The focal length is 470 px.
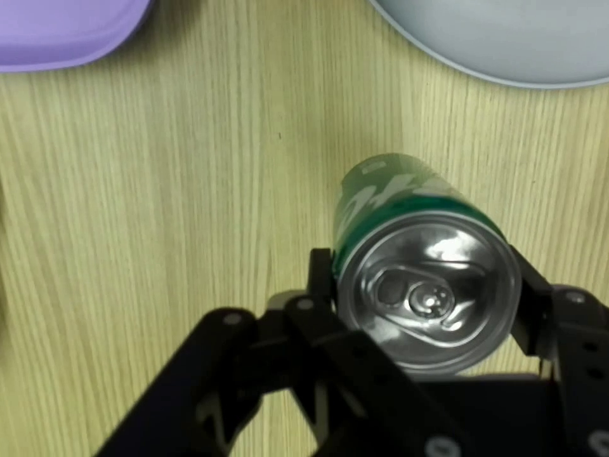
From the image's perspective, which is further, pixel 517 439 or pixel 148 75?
pixel 148 75

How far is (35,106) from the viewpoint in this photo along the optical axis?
11.09 inches

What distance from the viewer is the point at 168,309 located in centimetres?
31.5

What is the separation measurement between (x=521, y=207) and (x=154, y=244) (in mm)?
230

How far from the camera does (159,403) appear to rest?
3.56 inches

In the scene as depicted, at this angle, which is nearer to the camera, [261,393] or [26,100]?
[261,393]

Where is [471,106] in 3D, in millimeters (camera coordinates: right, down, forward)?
(96, -70, 263)

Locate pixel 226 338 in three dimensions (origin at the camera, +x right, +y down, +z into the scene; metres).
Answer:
(-0.018, 0.026, 0.109)

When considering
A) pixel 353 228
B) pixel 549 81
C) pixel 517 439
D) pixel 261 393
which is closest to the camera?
pixel 517 439

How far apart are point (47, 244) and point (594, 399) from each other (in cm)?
31.4

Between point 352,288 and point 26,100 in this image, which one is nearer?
point 352,288

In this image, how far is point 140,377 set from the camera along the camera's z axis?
1.092 ft

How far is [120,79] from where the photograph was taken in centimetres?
27.3

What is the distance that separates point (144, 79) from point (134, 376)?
0.660 ft

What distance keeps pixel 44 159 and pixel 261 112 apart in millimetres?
137

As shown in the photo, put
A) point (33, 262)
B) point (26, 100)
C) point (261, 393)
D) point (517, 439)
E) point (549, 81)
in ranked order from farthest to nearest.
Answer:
point (33, 262) → point (26, 100) → point (549, 81) → point (261, 393) → point (517, 439)

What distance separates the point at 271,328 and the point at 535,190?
216mm

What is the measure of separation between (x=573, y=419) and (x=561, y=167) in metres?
0.233

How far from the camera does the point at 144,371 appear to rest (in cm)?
33.1

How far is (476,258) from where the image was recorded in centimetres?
13.5

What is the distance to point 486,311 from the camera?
13.7 centimetres

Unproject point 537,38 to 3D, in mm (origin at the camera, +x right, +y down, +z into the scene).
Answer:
(126, -103, 247)

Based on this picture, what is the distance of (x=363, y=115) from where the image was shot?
0.881 feet
